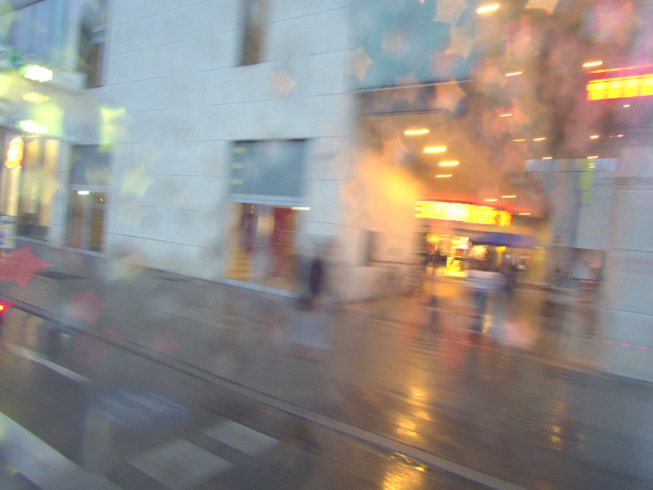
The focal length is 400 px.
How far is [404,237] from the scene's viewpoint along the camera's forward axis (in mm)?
12797

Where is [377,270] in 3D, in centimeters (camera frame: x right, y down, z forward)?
(140, 68, 1107)

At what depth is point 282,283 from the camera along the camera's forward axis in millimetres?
9419

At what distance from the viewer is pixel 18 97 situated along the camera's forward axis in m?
8.70

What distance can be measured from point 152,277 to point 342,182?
651 centimetres

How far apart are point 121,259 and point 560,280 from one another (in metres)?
12.4

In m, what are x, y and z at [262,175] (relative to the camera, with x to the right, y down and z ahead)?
(-1.57, -1.64, 9.96)

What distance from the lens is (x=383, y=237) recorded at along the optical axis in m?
11.3

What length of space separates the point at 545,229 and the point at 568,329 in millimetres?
15483

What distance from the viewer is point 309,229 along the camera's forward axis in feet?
29.9

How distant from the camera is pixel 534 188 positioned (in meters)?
17.1

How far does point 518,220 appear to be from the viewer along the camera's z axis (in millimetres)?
24491

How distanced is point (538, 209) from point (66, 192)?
21303mm

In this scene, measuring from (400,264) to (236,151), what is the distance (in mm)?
5968

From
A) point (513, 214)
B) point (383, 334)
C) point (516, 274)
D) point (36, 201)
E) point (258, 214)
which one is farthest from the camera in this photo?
point (513, 214)

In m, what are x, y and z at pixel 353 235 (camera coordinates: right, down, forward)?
(0.65, -0.21, 9.60)

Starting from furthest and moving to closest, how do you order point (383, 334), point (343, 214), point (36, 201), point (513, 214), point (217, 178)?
point (513, 214), point (36, 201), point (217, 178), point (343, 214), point (383, 334)

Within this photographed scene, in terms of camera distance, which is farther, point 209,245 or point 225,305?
point 209,245

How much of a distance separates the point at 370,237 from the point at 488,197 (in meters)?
10.4

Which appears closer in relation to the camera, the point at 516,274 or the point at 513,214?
the point at 516,274

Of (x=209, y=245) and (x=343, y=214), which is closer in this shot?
(x=343, y=214)

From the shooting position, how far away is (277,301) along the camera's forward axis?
9125mm

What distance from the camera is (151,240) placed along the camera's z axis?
11.8 meters
